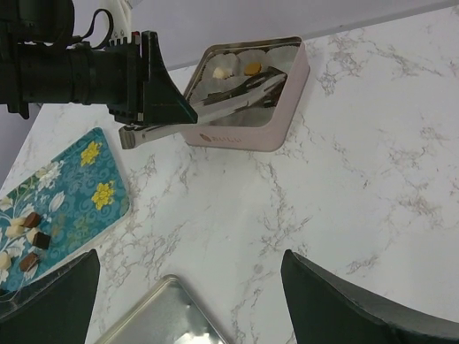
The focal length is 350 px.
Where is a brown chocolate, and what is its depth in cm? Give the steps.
Pixel: (30, 260)
Endpoints: (21, 270), (36, 254)
Apparent span = √((36 - 21)² + (270 - 254)²) = 22 px
Real span ≈ 4.0 cm
Distance from the camera = focal length · real span / apparent span = 350 · 4.0 / 22 = 63.6 cm
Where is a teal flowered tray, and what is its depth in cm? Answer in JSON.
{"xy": [80, 196], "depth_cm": 67.2}
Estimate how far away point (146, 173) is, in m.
0.625
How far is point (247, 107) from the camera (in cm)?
54.6
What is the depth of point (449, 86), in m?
0.447
